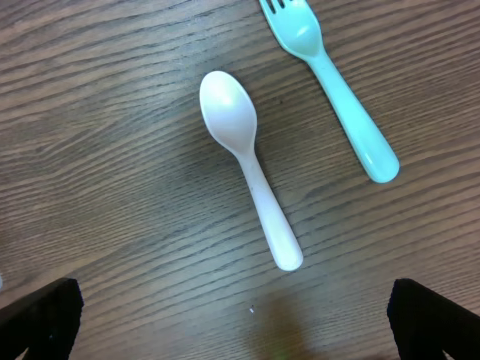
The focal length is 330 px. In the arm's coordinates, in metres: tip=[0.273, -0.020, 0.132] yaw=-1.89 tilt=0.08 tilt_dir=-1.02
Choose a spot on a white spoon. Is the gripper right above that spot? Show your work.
White spoon: pixel (229, 115)
Spot straight below the gripper: (220, 156)
Offset right in the image ≈ 0.006 m
Offset up in the image ≈ 0.030 m
Image right, in the arm's axes = (cos(yaw), sin(yaw)) = (cos(-1.89), sin(-1.89)) = (-0.314, -0.949)
Image up, in the arm's axes = (-sin(yaw), cos(yaw)) = (0.949, -0.314)
Move = offset right * image right + offset up * image up = 0.006 * (-0.314, -0.949) + 0.030 * (0.949, -0.314) = (0.027, -0.015) m
Target = tip + move = (0.273, -0.020) + (0.027, -0.015) = (0.300, -0.035) m
Length of the move = sqrt(0.027^2 + (-0.015)^2) = 0.031 m
Lined up (within 0.02 m)? 0.031 >= 0.02, so no
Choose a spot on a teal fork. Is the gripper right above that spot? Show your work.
Teal fork: pixel (291, 19)
Spot straight below the gripper: (220, 156)
Offset right in the image ≈ 0.042 m
Offset up in the image ≈ 0.086 m
Image right, in the arm's axes = (cos(yaw), sin(yaw)) = (cos(-1.89), sin(-1.89)) = (-0.314, -0.949)
Image up, in the arm's axes = (-sin(yaw), cos(yaw)) = (0.949, -0.314)
Move = offset right * image right + offset up * image up = 0.042 * (-0.314, -0.949) + 0.086 * (0.949, -0.314) = (0.068, -0.067) m
Target = tip + move = (0.273, -0.020) + (0.068, -0.067) = (0.341, -0.087) m
Length of the move = sqrt(0.068^2 + (-0.067)^2) = 0.095 m
Lined up (within 0.02 m)? 0.095 >= 0.02, so no
